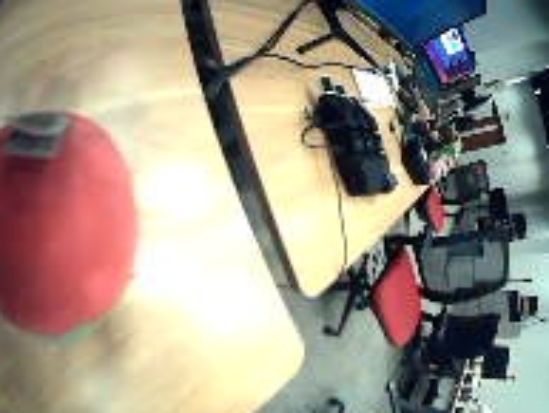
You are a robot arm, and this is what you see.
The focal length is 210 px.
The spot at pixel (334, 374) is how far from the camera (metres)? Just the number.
1.15

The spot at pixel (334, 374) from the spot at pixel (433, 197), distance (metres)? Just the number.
1.68

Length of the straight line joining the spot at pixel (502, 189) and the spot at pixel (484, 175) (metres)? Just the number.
3.25

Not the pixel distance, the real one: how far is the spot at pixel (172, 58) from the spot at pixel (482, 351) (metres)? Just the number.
2.50

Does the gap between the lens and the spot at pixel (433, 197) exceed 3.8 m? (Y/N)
N

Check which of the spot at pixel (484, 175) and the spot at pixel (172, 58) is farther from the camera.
spot at pixel (484, 175)

